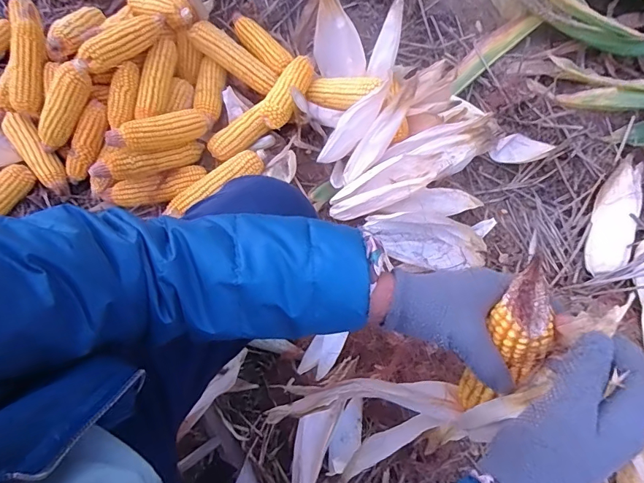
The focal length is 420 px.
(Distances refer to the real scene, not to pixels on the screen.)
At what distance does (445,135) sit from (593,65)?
37.0 cm

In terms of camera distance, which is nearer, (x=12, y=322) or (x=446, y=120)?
(x=12, y=322)

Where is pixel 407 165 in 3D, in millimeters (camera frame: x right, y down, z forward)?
(145, -129, 712)

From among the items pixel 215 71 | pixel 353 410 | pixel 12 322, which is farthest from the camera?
pixel 215 71

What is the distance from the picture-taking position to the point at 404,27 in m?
0.90

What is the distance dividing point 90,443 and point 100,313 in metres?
0.08

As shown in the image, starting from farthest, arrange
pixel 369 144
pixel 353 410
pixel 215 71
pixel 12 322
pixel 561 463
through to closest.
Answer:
pixel 215 71, pixel 369 144, pixel 353 410, pixel 561 463, pixel 12 322

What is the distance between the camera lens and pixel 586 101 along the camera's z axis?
75.4 centimetres

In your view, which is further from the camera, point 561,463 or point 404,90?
point 404,90

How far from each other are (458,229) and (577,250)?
0.21 m

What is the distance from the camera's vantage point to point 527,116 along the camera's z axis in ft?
2.60

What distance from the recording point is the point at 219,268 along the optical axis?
29.6cm

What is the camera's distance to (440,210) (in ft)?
2.37

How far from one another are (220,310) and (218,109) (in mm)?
660

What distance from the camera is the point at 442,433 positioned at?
55.1 cm

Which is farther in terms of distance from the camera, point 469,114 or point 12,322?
point 469,114

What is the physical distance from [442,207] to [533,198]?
20.2 centimetres

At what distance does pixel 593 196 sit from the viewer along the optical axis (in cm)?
74.2

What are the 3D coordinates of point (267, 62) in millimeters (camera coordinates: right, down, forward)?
(-114, -376, 874)

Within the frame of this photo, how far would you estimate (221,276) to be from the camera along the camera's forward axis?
29.5 cm

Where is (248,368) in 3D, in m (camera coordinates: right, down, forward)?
(-0.125, 0.218, 0.712)

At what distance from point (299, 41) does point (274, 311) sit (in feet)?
2.48

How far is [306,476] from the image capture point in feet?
2.01
